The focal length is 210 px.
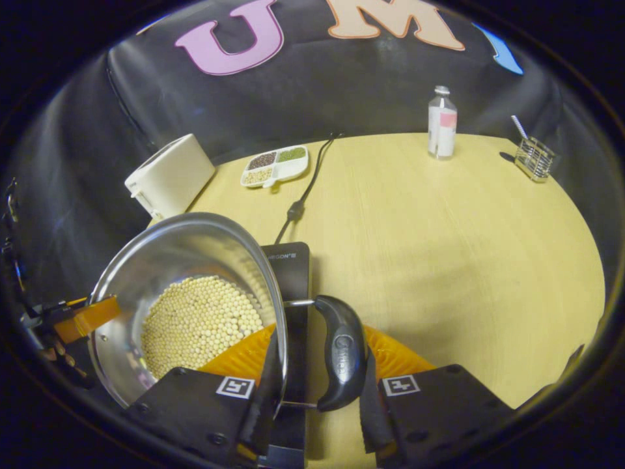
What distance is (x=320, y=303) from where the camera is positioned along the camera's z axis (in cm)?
13.9

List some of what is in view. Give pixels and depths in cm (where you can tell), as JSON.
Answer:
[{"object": "wire holder", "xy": [534, 157]}, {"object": "bottle", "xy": [442, 122], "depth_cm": 30.2}]

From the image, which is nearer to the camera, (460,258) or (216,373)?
(216,373)

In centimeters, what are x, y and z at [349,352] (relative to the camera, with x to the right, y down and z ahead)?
(2.1, 7.4, 9.9)

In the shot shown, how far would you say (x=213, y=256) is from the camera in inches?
8.12

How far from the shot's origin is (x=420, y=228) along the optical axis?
0.279 m

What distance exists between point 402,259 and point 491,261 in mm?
139

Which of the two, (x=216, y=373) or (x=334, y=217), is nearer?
(x=216, y=373)

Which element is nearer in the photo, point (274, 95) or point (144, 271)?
point (144, 271)

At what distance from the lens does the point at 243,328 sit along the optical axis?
0.176 m

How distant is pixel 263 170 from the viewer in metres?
0.439

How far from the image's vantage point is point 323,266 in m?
0.277

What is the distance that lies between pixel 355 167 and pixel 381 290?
29.5 cm

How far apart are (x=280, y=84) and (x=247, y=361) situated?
1.939 feet

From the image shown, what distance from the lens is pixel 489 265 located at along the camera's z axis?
0.208 meters

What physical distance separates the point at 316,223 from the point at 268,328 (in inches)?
8.74

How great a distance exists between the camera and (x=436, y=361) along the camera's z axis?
15.6 cm

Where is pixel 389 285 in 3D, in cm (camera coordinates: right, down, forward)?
(9.4, 7.0, 23.6)
